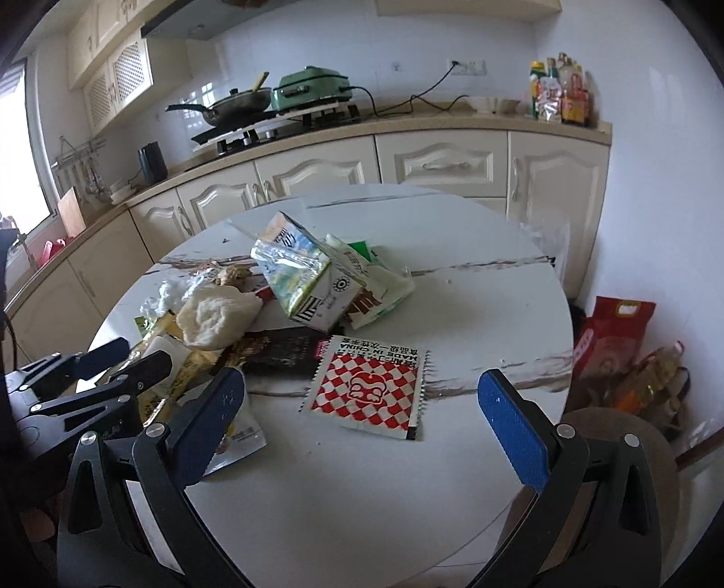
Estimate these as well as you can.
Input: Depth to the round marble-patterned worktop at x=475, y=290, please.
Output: 0.208 meters
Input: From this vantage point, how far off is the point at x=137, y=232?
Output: 1.031 meters
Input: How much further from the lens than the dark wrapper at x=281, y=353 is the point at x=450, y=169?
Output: 0.553 meters
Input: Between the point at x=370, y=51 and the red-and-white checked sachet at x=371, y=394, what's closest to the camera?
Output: the red-and-white checked sachet at x=371, y=394
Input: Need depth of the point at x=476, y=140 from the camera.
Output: 0.667 meters
